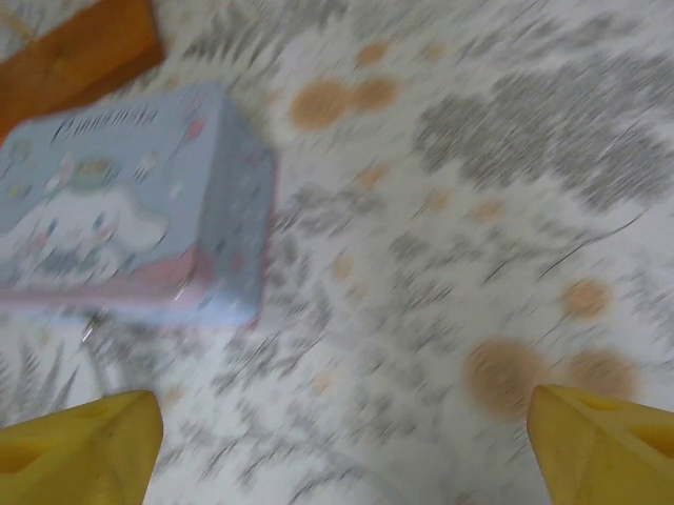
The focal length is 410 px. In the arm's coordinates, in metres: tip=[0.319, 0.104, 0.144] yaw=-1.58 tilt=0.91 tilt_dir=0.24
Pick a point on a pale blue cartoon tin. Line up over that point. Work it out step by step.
Pale blue cartoon tin: pixel (137, 202)
Spot straight below the gripper: (422, 424)
Offset right in the image ≈ -0.128 m
Offset up in the image ≈ 0.110 m
Image right, in the arm's axes = (cos(yaw), sin(yaw)) = (cos(-1.58), sin(-1.58)) = (-0.009, -1.000)
Image up, in the arm's axes = (-sin(yaw), cos(yaw)) = (1.000, -0.009)
Move = offset right · image right + offset up · image up = -0.128 · (-0.009, -1.000) + 0.110 · (1.000, -0.009) = (0.111, 0.127) m
New position = tip + move = (0.319, 0.104) + (0.111, 0.127) = (0.430, 0.231) m
Distance to move = √(0.111² + 0.127²) = 0.169 m
Lined up to begin with (within 0.02 m)? 0.169 ≥ 0.02, so no
